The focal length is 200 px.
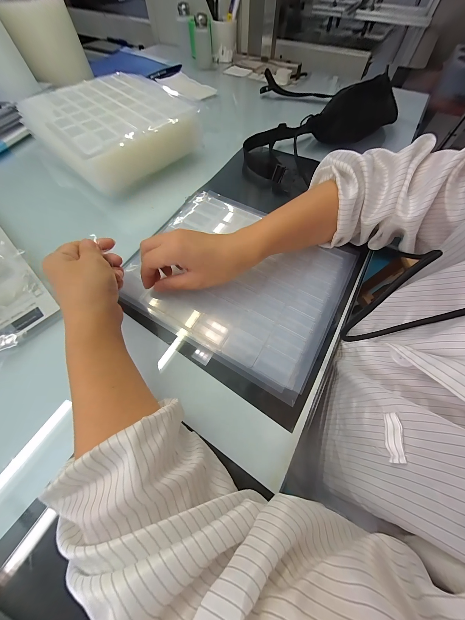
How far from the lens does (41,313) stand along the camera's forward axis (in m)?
0.268

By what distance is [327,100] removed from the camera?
60.9 cm

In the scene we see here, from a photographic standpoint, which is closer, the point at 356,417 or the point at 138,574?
the point at 138,574

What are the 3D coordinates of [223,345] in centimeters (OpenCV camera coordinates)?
(-1.0, 4.2, 24.3)

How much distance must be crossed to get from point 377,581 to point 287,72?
1.121 m

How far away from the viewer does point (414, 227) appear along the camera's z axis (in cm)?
22.2

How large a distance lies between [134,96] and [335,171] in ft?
1.475

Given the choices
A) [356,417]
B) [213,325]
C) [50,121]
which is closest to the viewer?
[356,417]

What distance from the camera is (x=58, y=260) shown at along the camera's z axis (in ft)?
0.649

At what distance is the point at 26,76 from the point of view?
1.796 feet

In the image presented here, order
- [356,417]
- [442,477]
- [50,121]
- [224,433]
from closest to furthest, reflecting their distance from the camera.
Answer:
[442,477], [356,417], [224,433], [50,121]

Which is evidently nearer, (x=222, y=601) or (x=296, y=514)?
(x=222, y=601)

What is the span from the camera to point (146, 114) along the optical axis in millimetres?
371

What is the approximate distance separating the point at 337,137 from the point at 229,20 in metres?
0.733

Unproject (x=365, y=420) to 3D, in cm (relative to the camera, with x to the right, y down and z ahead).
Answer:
(11.8, 9.8, 18.1)

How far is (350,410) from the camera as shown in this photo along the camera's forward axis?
8.13 inches

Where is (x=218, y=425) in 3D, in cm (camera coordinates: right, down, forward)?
(-1.5, 12.5, 22.0)

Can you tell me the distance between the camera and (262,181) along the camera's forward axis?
0.417 m

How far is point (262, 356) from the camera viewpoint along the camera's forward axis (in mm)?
238

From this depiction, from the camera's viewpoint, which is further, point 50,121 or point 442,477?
point 50,121

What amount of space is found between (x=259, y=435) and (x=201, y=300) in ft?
0.554

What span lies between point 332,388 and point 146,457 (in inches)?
8.80

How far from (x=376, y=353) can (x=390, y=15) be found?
161.6cm
